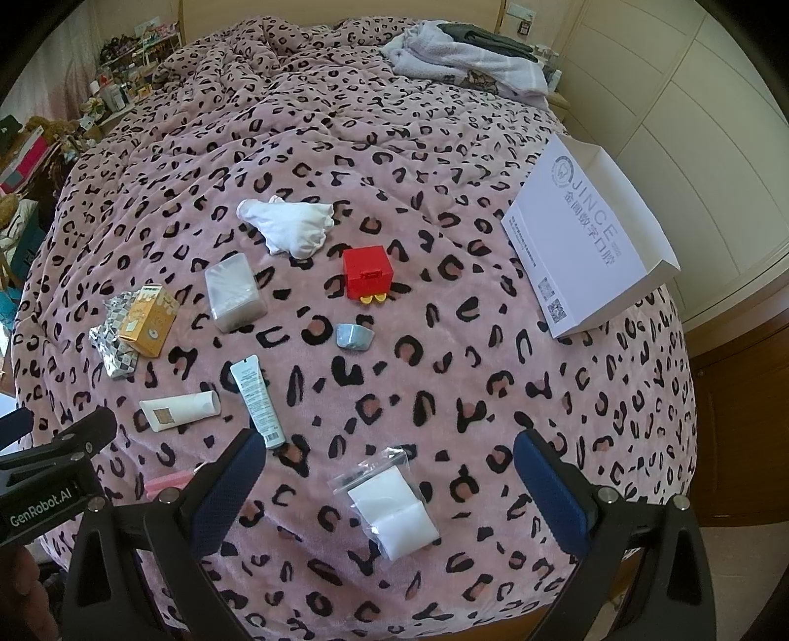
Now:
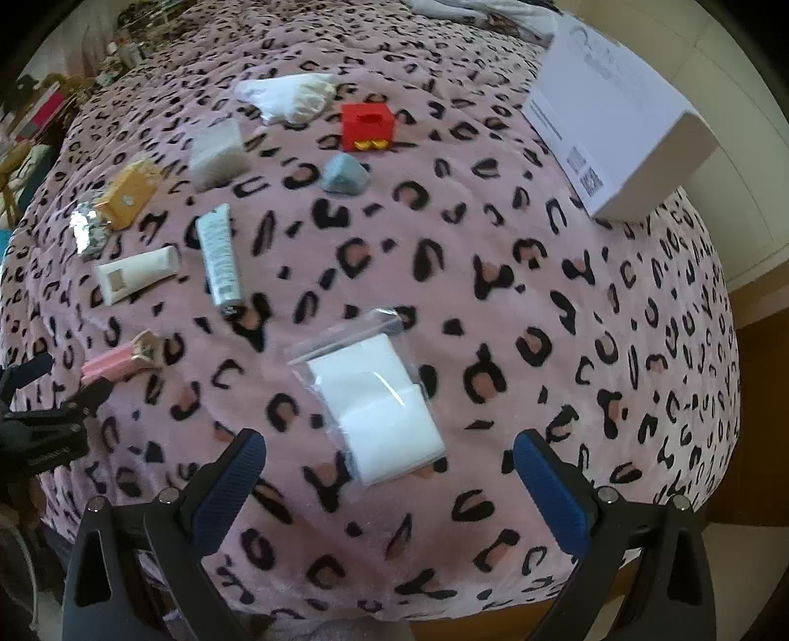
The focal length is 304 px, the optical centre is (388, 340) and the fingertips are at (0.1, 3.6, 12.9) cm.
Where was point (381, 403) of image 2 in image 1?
[397, 515]
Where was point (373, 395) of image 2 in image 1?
[392, 510]
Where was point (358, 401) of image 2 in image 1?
[383, 514]
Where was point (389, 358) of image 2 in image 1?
[400, 485]
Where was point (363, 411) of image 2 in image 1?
[387, 520]
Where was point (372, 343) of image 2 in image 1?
[388, 475]
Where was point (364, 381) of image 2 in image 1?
[386, 503]
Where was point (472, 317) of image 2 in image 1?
[455, 447]
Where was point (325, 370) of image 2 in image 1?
[360, 497]
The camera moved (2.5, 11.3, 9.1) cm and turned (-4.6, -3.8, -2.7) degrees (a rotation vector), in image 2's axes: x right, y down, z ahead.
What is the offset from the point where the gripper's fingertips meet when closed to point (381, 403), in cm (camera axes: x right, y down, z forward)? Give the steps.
Match in image 1: (397, 515)
Lens distortion: too large to triangulate
Depth ~ 18.8 cm
Right of the camera = (x - centre x) * depth / focal length = (381 - 388) * 18.8 / 304 = -0.4 cm
Down from the camera = (y - centre y) * depth / focal length = (403 - 340) * 18.8 / 304 = 3.9 cm
Offset = (right, down, depth) - fingertips = (-0.4, 3.9, 18.8) - (0.1, 3.6, 12.9) = (-0.5, 0.3, 5.9) cm
Between the fingers? no
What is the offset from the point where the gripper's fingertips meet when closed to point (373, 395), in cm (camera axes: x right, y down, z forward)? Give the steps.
Match in image 1: (392, 510)
Lens distortion: too large to triangulate
Depth ~ 19.0 cm
Right of the camera = (x - centre x) * depth / focal length = (373 - 388) * 19.0 / 304 = -0.9 cm
Down from the camera = (y - centre y) * depth / focal length = (395 - 340) * 19.0 / 304 = 3.4 cm
Offset = (right, down, depth) - fingertips = (-0.9, 3.4, 19.0) - (0.1, 3.6, 12.9) = (-1.0, -0.2, 6.1) cm
Between the fingers? no
